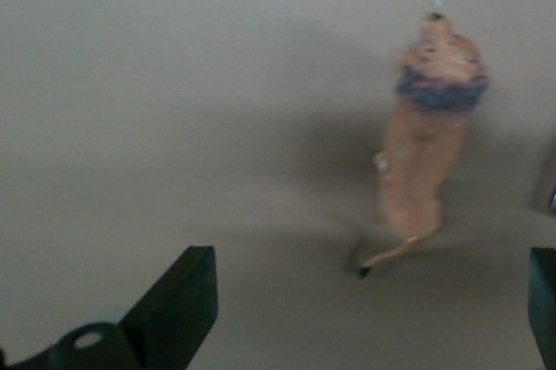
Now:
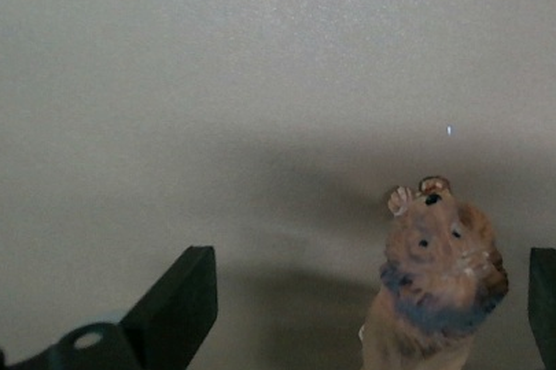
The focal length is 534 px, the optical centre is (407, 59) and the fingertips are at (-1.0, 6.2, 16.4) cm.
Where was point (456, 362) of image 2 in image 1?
[455, 144]
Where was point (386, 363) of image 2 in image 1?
[404, 152]
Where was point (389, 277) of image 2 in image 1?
[405, 79]
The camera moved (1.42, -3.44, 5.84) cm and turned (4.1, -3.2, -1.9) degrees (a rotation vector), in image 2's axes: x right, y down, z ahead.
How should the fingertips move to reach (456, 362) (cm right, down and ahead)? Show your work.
Match in image 1: (455, 144)
Lens distortion: small
With the camera's turn undone = (455, 144) rotated by (-4.1, 3.2, 1.9) degrees = (483, 186)
Parallax in y = 186 - 362 = -176 px
Pixels from centre = 186 - 59 = 127 px
Depth = (focal length * move down - pixels from centre * move ahead) / parallax = (534 * (-3.44) - 127 * 5.84) / (-176) = (-1836.96 - 741.68) / (-176) = -2578.64 / (-176) = 14.7 cm
Right of the camera = (x - centre x) * depth / focal length = (456 - 407) * 14.7 / 534 = 1.3 cm
Down from the camera = (y - centre y) * depth / focal length = (362 - 59) * 14.7 / 534 = 8.3 cm
From the fingertips = (right, down, depth) - fingertips = (1.3, 8.3, 14.7) - (-1.0, 6.2, 16.4) = (2.3, 2.1, -1.7) cm
Would the fingertips close on that exact spot? no
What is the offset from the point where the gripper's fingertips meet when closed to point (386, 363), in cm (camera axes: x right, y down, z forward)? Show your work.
Match in image 1: (404, 152)
Lens distortion: small
With the camera's turn undone = (404, 152) rotated by (-4.1, 3.2, 1.9) degrees = (430, 192)
Parallax in y = 192 - 363 = -171 px
Pixels from centre = 192 - 59 = 133 px
Depth = (focal length * move down - pixels from centre * move ahead) / parallax = (534 * (-3.44) - 133 * 5.84) / (-171) = (-1836.96 - 776.72) / (-171) = -2613.68 / (-171) = 15.3 cm
Right of the camera = (x - centre x) * depth / focal length = (386 - 407) * 15.3 / 534 = -0.6 cm
Down from the camera = (y - centre y) * depth / focal length = (363 - 59) * 15.3 / 534 = 8.7 cm
From the fingertips = (right, down, depth) - fingertips = (-0.6, 8.7, 15.3) - (-1.0, 6.2, 16.4) = (0.4, 2.5, -1.1) cm
Would the fingertips close on that exact spot? no
